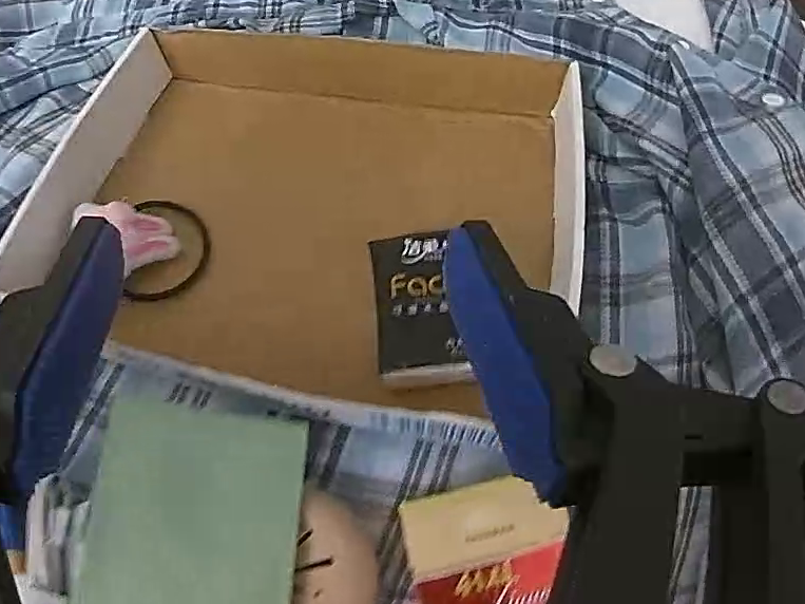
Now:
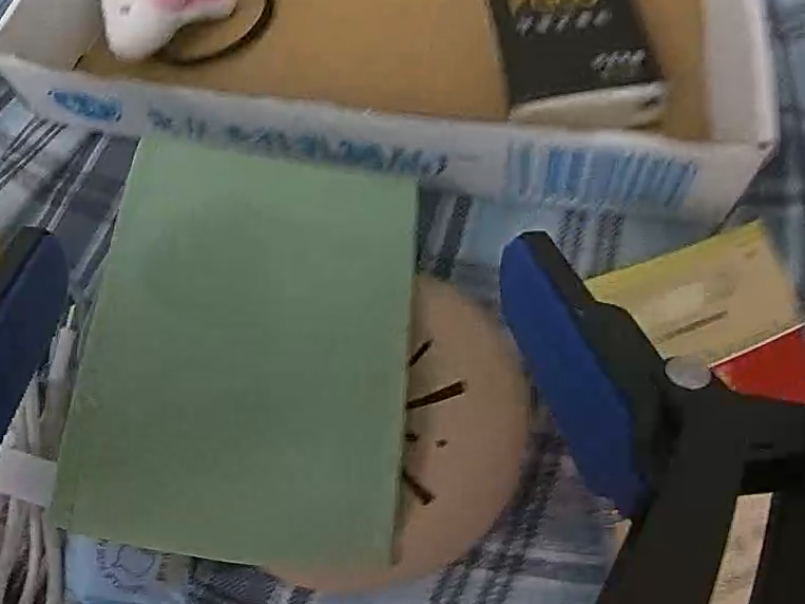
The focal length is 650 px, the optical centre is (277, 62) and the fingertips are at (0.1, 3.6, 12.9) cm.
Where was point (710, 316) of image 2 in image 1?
[503, 527]
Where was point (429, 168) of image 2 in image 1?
[318, 414]
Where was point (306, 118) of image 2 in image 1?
[232, 382]
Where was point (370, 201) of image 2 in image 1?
[275, 442]
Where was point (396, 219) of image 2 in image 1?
[292, 454]
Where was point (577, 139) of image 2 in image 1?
[417, 415]
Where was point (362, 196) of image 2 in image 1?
[269, 439]
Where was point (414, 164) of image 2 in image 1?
[307, 411]
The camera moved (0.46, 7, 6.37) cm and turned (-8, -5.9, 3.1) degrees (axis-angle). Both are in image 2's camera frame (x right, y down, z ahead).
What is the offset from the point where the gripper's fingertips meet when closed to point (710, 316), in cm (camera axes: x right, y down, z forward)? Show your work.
Match in image 1: (503, 527)
Lens distortion: too large to triangulate
Depth by eye ≈ 11.2 cm
Right of the camera ≈ 9.6 cm
Down from the camera ≈ 5.6 cm
Offset = (right, down, depth) - fingertips = (9.6, 5.6, 11.2) - (0.1, 3.6, 12.9) = (9.5, 2.0, -1.7) cm
Is that point where the fingertips would close? no
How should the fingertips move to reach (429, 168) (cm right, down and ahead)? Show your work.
Match in image 1: (318, 414)
Lens distortion: too large to triangulate
Depth by eye ≈ 16.8 cm
Right of the camera ≈ 4.1 cm
Down from the camera ≈ 2.8 cm
Offset = (right, down, depth) - fingertips = (4.1, 2.8, 16.8) - (0.1, 3.6, 12.9) = (4.0, -0.8, 3.9) cm
Is that point where the fingertips would close? no
